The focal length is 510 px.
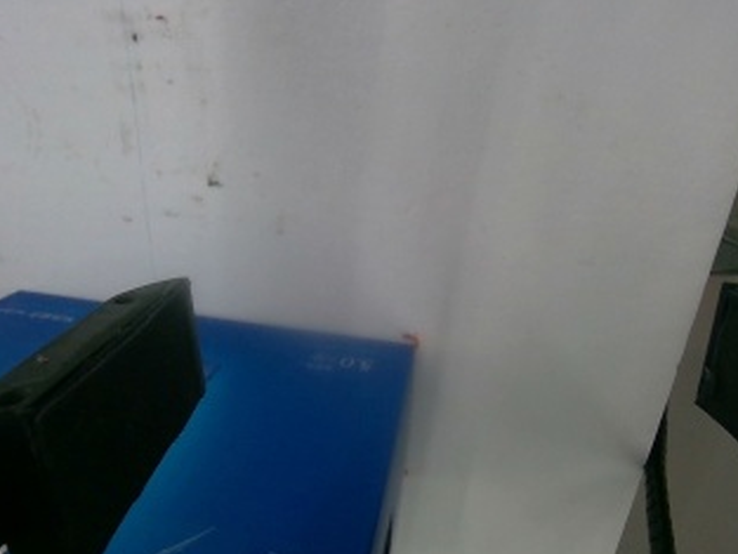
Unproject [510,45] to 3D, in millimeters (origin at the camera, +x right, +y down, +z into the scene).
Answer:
(63, -103, 225)

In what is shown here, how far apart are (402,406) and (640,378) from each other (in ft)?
0.454

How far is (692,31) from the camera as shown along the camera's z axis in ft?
0.689

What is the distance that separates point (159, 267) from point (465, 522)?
24.9 cm

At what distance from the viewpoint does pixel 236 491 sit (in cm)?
18.4

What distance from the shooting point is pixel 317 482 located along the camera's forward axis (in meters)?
0.191

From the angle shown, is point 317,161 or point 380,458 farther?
point 317,161

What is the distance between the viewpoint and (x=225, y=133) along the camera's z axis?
263mm

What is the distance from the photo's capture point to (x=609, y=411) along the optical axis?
283mm

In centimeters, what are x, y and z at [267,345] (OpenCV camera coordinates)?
(-5.4, 3.7, 27.8)

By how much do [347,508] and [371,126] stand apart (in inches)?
6.66

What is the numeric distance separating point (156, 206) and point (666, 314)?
27.7 cm

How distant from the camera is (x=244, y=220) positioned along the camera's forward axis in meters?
0.279

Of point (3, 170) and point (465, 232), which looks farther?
point (3, 170)

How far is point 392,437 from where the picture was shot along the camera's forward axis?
0.217m

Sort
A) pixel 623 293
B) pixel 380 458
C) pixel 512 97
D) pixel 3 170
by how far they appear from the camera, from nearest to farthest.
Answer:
pixel 380 458 → pixel 512 97 → pixel 623 293 → pixel 3 170

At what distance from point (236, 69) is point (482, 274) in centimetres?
15.8

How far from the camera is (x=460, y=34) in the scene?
0.227 meters

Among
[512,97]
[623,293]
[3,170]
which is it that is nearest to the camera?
[512,97]

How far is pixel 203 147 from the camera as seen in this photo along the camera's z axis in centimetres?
26.8

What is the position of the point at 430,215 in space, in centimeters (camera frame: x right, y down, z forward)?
(3.1, -3.1, 26.0)

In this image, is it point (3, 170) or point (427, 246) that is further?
point (3, 170)

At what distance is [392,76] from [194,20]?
0.319ft
